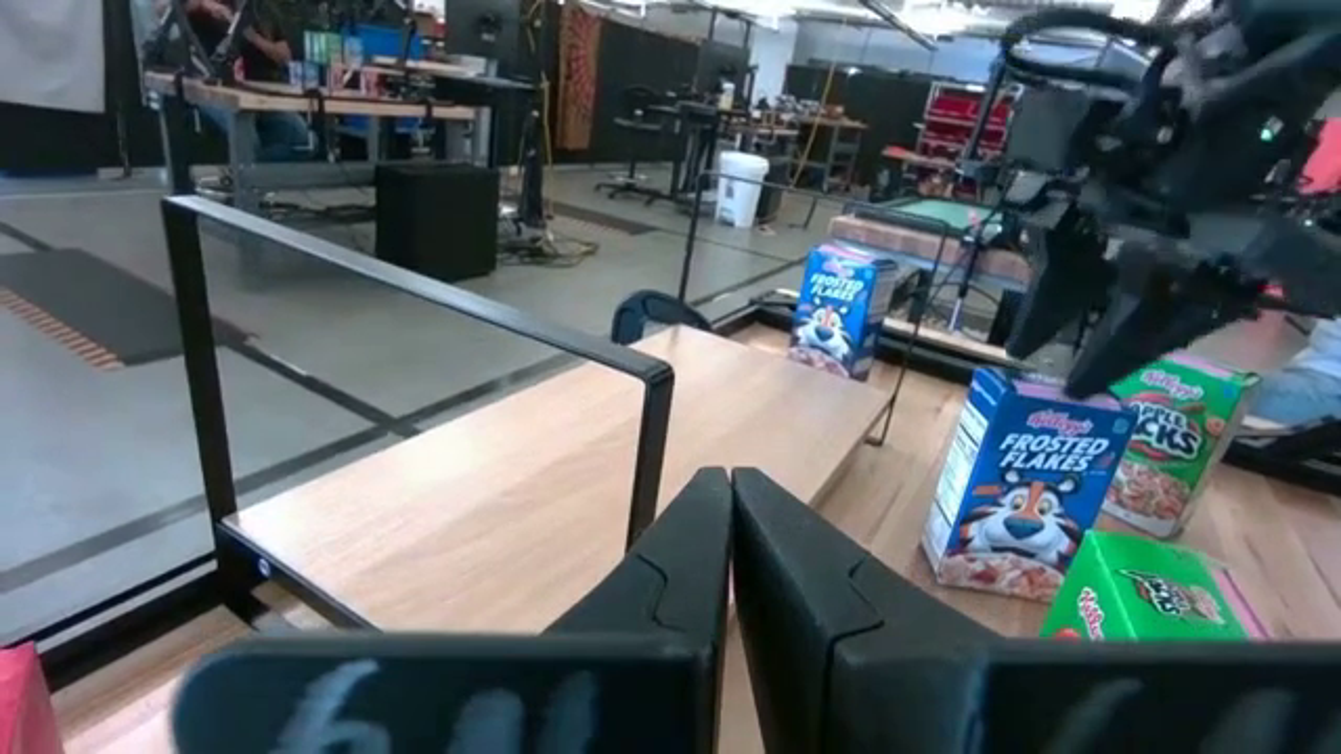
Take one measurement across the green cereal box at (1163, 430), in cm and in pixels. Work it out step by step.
True size ≈ 12.3 cm
Endpoints: (1123, 518), (1197, 359)
Size in the image = sqrt((1197 - 1123)^2 + (518 - 359)^2) = 175 px
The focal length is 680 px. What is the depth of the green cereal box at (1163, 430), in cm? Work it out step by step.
Depth = focal length * true size / size in the image = 680 * 12.3 / 175 = 47.8 cm
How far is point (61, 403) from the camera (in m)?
2.055
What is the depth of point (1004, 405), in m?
0.352
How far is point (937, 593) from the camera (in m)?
0.384
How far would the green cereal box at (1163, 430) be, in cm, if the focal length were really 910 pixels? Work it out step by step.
Depth = focal length * true size / size in the image = 910 * 12.3 / 175 = 64.0 cm
